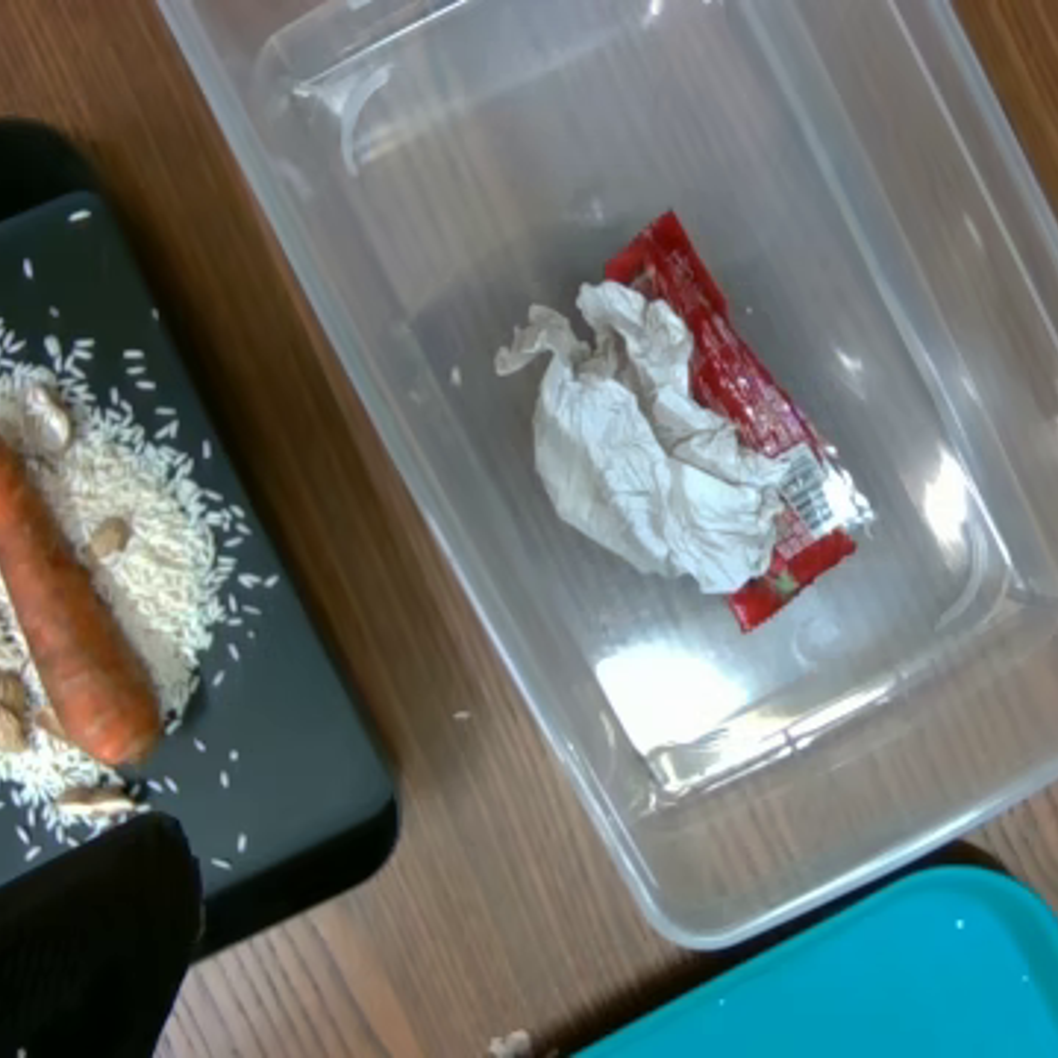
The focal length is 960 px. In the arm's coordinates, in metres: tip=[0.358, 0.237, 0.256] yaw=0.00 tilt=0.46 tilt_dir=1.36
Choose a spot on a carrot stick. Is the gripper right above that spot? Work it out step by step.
Carrot stick: pixel (95, 677)
Going straight down, the gripper lands at: (578, 614)
Error right in the image ≈ -0.160 m
Error up in the image ≈ -0.020 m
Image right, in the arm's axes = (cos(yaw), sin(yaw)) = (cos(0.00), sin(0.00)) = (1.000, 0.000)
Image up, in the arm's axes = (-sin(yaw), cos(yaw)) = (0.000, 1.000)
Move = error right * image right + error up * image up = -0.160 * (1.000, 0.000) + (-0.020) * (0.000, 1.000) = (-0.160, -0.020) m
New position = tip + move = (0.358, 0.237) + (-0.160, -0.020) = (0.198, 0.217) m
Distance to move = sqrt((-0.160)^2 + (-0.020)^2) = 0.161 m
Lined up (within 0.02 m)? 0.161 >= 0.02, so no
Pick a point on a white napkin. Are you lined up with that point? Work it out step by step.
White napkin: pixel (662, 489)
Going straight down, the gripper lands at: (578, 614)
Error right in the image ≈ 0.024 m
Error up in the image ≈ 0.045 m
Image right, in the arm's axes = (cos(yaw), sin(yaw)) = (cos(0.00), sin(0.00)) = (1.000, 0.000)
Image up, in the arm's axes = (-sin(yaw), cos(yaw)) = (0.000, 1.000)
Move = error right * image right + error up * image up = 0.024 * (1.000, 0.000) + 0.045 * (0.000, 1.000) = (0.024, 0.045) m
New position = tip + move = (0.358, 0.237) + (0.024, 0.045) = (0.382, 0.282) m
Distance to move = sqrt(0.024^2 + 0.045^2) = 0.051 m
Lined up (within 0.02 m)? 0.051 >= 0.02, so no
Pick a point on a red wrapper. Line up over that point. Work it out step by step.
Red wrapper: pixel (656, 265)
Going straight down, the gripper lands at: (578, 614)
Error right in the image ≈ 0.022 m
Error up in the image ≈ 0.116 m
Image right, in the arm's axes = (cos(yaw), sin(yaw)) = (cos(0.00), sin(0.00)) = (1.000, 0.000)
Image up, in the arm's axes = (-sin(yaw), cos(yaw)) = (0.000, 1.000)
Move = error right * image right + error up * image up = 0.022 * (1.000, 0.000) + 0.116 * (0.000, 1.000) = (0.022, 0.116) m
New position = tip + move = (0.358, 0.237) + (0.022, 0.116) = (0.380, 0.353) m
Distance to move = sqrt(0.022^2 + 0.116^2) = 0.118 m
Lined up to begin with (within 0.02 m)? 0.118 >= 0.02, so no
